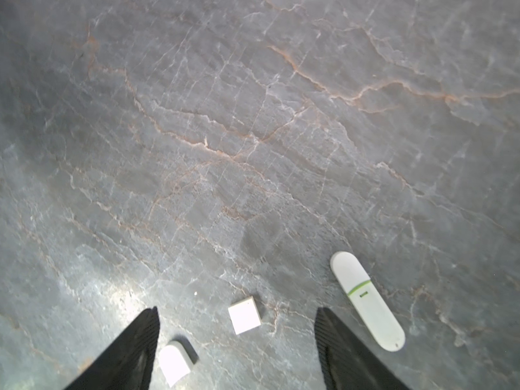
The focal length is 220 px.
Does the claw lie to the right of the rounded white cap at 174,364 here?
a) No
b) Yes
b
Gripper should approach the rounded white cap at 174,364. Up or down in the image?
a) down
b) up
a
